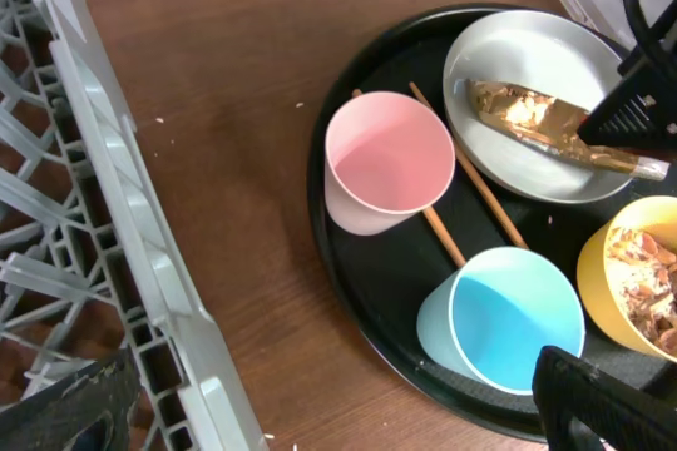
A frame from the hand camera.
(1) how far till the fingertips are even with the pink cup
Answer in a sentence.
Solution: The pink cup lies ahead of the gripper tips, along the gripper axis, by 203 millimetres.
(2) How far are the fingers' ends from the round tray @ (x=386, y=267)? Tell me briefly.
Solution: Distance from the fingertips to the round tray: 209 millimetres.
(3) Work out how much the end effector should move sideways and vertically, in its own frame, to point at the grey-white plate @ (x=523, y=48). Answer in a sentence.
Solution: The in-plane displacement from the gripper axis to the grey-white plate @ (x=523, y=48) amounts to 171 millimetres right and 56 millimetres up.
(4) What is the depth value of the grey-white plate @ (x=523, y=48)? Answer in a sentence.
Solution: The depth of the grey-white plate is 376 millimetres.
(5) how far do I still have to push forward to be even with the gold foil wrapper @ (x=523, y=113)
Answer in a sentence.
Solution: In the pointing direction, the distance still to close between the jaws and the gold foil wrapper is 262 millimetres.
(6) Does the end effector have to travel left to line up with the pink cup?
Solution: no
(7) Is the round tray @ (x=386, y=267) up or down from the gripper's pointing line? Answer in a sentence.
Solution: In the gripper frame, the vertical direction toward the round tray @ (x=386, y=267) is down.
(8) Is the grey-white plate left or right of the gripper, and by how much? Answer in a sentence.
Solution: The off-center distance of the grey-white plate from the gripper centerline is 171 millimetres right.
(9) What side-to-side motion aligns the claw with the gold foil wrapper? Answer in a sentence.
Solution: The TCP must translate sideways to align with the gold foil wrapper, by 148 millimetres right.
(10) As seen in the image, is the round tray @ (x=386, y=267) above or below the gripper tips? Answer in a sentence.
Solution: In the image, the round tray @ (x=386, y=267) is above the gripper tips.
